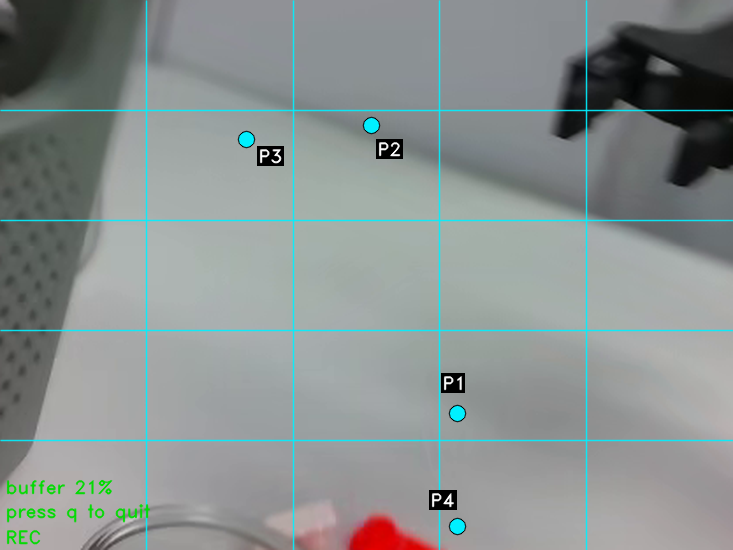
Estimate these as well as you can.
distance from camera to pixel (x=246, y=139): 802 mm
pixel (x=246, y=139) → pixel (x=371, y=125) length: 148 mm
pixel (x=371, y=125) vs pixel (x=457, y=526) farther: pixel (x=371, y=125)
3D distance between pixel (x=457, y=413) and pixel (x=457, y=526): 87 mm
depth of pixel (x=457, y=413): 516 mm
